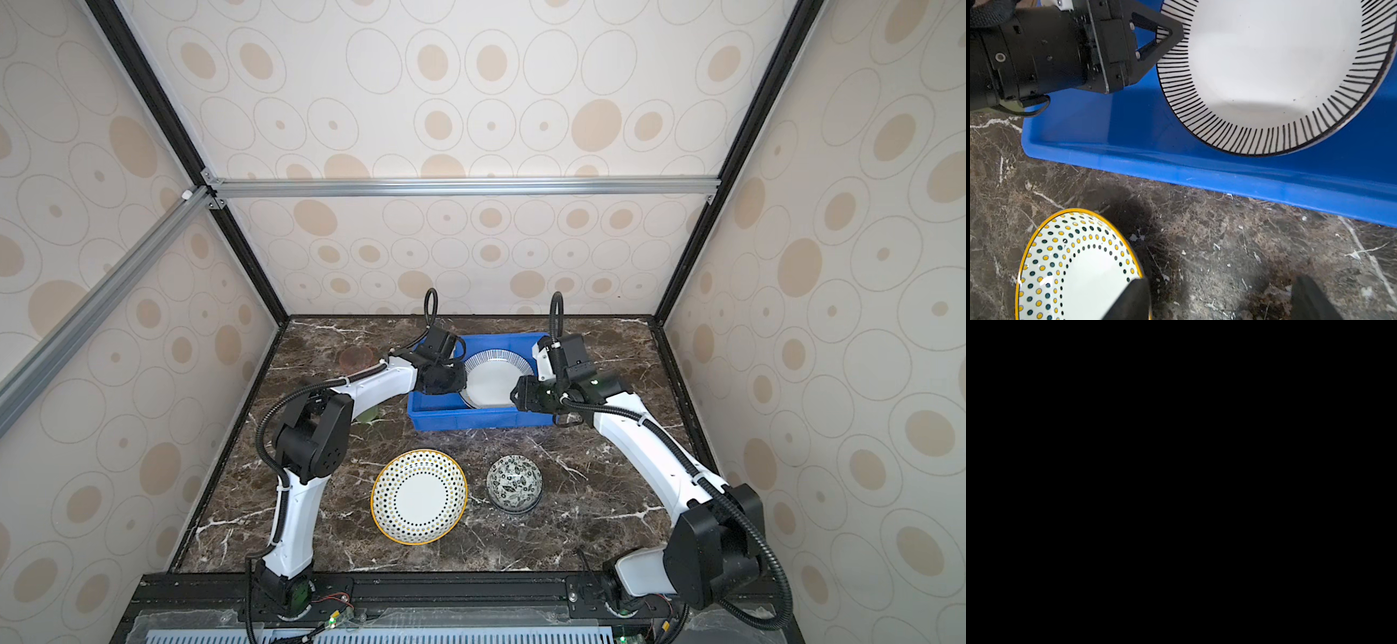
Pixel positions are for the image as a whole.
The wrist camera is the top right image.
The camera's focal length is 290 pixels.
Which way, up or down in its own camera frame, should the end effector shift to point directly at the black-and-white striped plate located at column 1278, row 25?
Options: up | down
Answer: up
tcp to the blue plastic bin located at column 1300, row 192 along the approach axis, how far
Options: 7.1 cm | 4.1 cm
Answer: 7.1 cm
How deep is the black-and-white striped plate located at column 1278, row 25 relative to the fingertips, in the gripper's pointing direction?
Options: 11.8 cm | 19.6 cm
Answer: 19.6 cm
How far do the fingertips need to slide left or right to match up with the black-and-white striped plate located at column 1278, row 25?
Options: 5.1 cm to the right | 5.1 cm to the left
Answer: 5.1 cm to the right
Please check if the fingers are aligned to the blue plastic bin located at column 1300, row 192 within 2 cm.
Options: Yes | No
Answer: No
